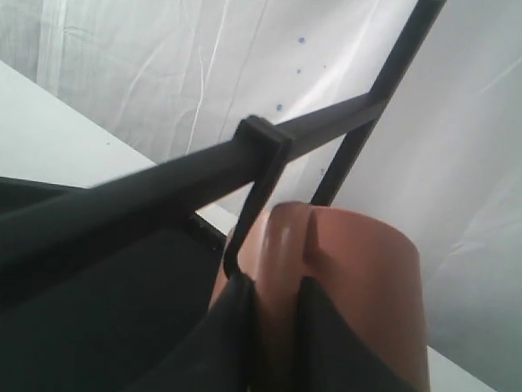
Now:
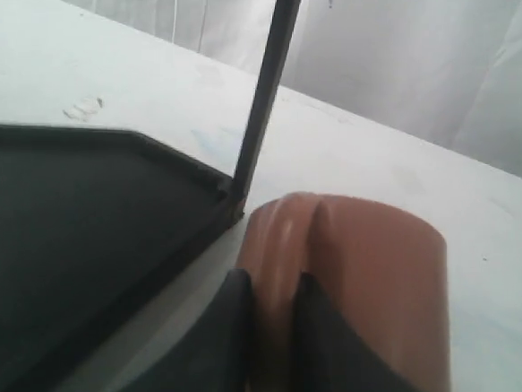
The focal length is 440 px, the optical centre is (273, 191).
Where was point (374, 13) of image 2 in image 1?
[357, 190]
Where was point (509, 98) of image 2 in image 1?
[460, 285]
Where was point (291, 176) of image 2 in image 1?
hidden
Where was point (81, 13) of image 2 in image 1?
[109, 137]
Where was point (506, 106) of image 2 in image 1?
[457, 290]
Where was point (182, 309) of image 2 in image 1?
out of view
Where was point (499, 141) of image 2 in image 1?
[449, 316]
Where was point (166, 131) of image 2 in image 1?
hidden
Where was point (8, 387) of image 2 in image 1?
out of view
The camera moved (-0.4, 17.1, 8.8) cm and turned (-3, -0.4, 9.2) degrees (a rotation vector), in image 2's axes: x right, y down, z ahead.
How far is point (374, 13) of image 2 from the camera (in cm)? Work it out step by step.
Same point in image 1: (357, 190)
Lens distortion: small
Corrected for the turn = (357, 190) rotated by (3, 0.4, -9.2) degrees = (357, 153)
Shift in y = 153 − 13 = 140 px
Pixels from centre = 153 − 191 = -38 px
Depth = (focal length × move down − pixels from centre × move ahead) ÷ shift = (440 × 17.1 − (-38) × 8.8) ÷ 140 = (7524 − (-334.4)) ÷ 140 = 7858.4 ÷ 140 = 56.1 cm
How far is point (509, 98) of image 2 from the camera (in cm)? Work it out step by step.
Same point in image 1: (460, 285)
Lens distortion: small
Corrected for the turn = (460, 285) rotated by (3, 0.4, -9.2) degrees = (473, 230)
Shift in y = 230 − 98 = 132 px
Pixels from centre = 230 − 191 = 39 px
Depth = (focal length × move down − pixels from centre × move ahead) ÷ shift = (440 × 17.1 − 39 × 8.8) ÷ 132 = (7524 − 343.2) ÷ 132 = 7180.8 ÷ 132 = 54.4 cm
